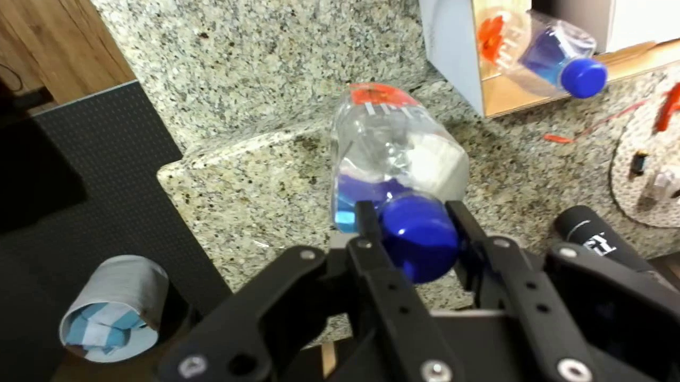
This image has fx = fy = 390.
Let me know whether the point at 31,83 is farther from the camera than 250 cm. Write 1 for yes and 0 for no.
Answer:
0
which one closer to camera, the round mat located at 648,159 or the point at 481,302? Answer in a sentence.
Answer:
Weighing the round mat located at 648,159 against the point at 481,302 for camera distance, the nearer is the point at 481,302.
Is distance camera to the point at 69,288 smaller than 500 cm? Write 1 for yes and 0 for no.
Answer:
1
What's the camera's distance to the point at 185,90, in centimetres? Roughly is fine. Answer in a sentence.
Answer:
The depth of the point at 185,90 is 64 cm.
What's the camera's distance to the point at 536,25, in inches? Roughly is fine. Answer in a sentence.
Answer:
In this image, the depth of the point at 536,25 is roughly 15 in.
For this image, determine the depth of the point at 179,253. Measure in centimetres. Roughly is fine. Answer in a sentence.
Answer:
The point at 179,253 sits 189 cm from the camera.
